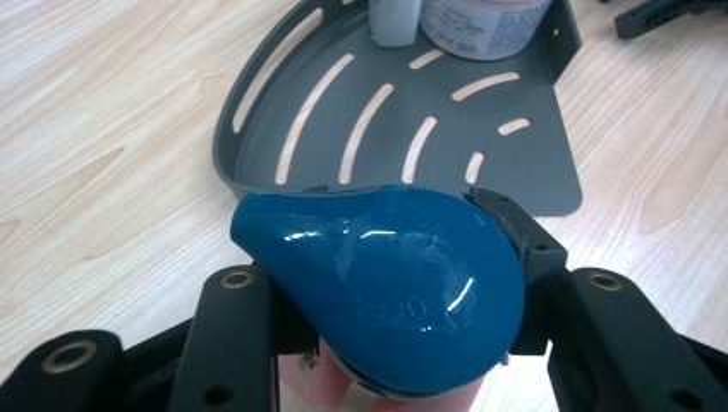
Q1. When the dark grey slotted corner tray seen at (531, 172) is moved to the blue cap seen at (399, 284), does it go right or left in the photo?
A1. Left.

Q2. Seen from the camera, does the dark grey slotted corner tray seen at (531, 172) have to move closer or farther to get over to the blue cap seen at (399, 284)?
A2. Closer.

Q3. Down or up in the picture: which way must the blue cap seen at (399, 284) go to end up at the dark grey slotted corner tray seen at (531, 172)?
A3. Up.

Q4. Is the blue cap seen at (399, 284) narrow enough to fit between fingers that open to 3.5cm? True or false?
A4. False.

